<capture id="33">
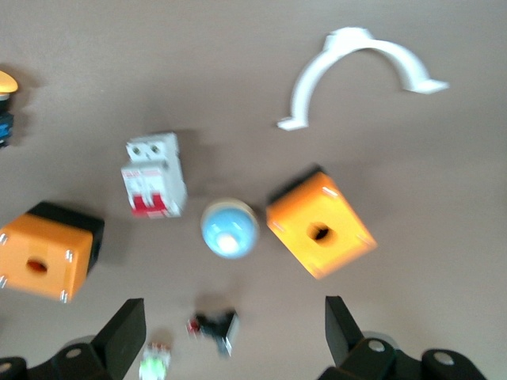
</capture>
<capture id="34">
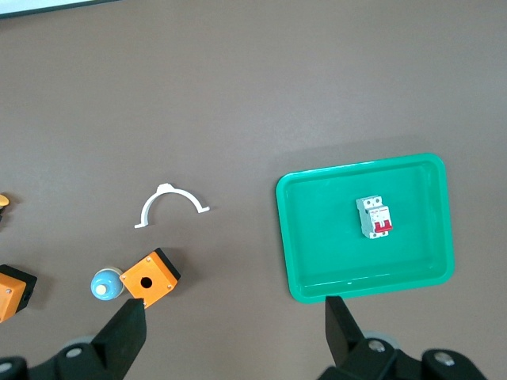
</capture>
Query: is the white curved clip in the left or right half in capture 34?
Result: left
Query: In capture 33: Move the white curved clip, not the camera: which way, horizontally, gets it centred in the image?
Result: left
